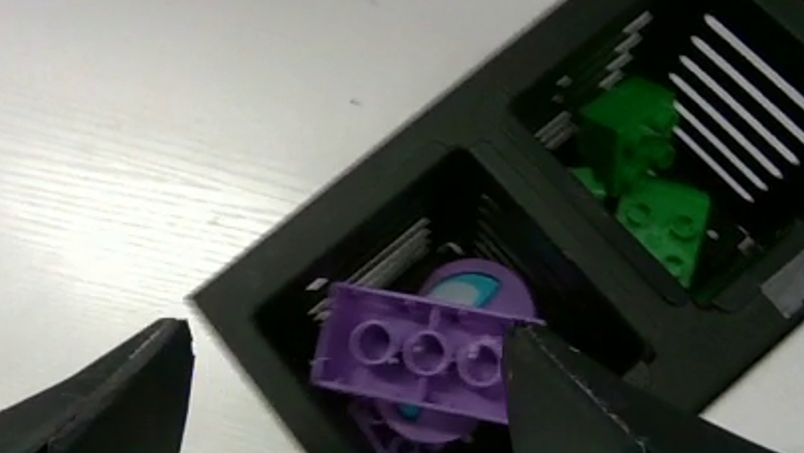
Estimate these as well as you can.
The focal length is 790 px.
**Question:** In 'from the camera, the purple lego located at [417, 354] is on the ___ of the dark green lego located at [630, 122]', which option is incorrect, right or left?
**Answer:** right

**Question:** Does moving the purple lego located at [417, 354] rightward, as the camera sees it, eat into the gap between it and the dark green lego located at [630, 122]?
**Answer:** yes

